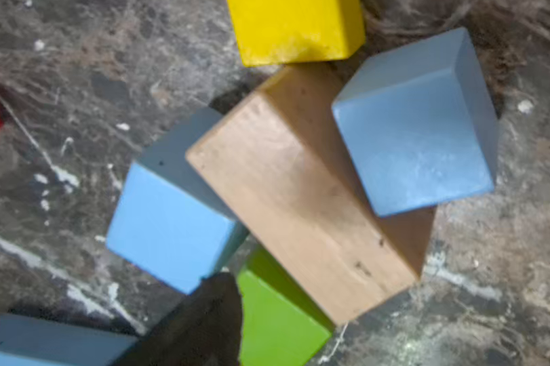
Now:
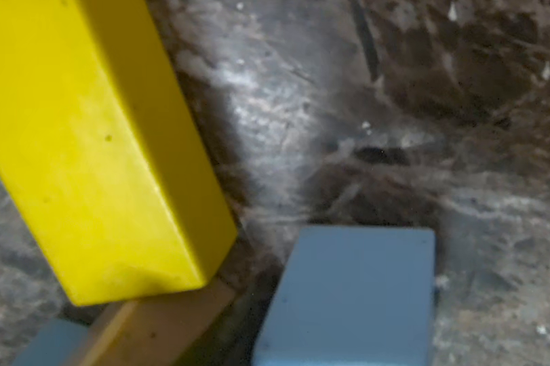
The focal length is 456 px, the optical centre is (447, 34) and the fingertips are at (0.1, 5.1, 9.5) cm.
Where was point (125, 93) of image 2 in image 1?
out of view
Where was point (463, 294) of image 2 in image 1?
[542, 121]
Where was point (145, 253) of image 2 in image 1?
[308, 22]
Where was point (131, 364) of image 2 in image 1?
[291, 100]
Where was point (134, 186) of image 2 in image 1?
out of view
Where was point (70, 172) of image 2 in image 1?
out of view
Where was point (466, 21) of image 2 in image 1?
out of view
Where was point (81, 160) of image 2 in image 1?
out of view
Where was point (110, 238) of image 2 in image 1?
[285, 6]
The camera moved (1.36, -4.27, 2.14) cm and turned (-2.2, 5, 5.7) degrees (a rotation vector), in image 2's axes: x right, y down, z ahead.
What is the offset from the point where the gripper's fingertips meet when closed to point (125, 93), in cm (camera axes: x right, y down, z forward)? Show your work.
Same point in image 1: out of view, so can't triangulate
Depth ~ 7.8 cm
Right of the camera = (x - centre x) * depth / focal length = (125 - 447) * 7.8 / 456 = -5.5 cm
Down from the camera = (y - centre y) * depth / focal length = (93 - 34) * 7.8 / 456 = 1.0 cm
Offset = (right, down, depth) - fingertips = (-5.5, 1.0, 7.8) - (0.1, 5.1, 9.5) = (-5.6, -4.1, -1.7) cm
Between the fingers? no
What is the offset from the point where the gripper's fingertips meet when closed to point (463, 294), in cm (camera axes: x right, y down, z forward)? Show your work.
Same point in image 1: (542, 121)
Lens distortion: small
Corrected for the turn = (542, 121) rotated by (2.2, -5, -5.7) degrees = (508, 94)
Shift in y = 94 - 294 = -200 px
Pixels from centre = 94 - 34 = 60 px
Depth = (focal length * move down - pixels from centre * move ahead) / shift = (456 * (-4.27) - 60 * 2.14) / (-200) = (-1947.12 - 128.4) / (-200) = -2075.52 / (-200) = 10.4 cm
Right of the camera ~ 0.3 cm
Down from the camera ~ 5.5 cm
Offset = (right, down, depth) - fingertips = (0.3, 5.5, 10.4) - (0.1, 5.1, 9.5) = (0.2, 0.4, 0.9) cm
Between the fingers? maybe
